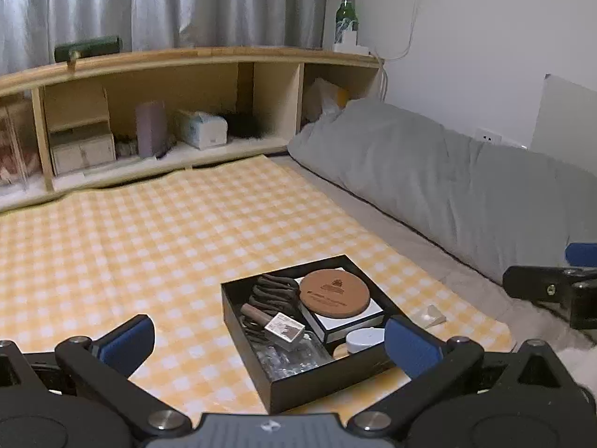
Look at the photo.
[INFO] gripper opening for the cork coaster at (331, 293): 9.4cm
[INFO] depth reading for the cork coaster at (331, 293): 45.2cm
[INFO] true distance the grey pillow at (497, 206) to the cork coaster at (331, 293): 43.0cm
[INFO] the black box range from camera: 34.2cm
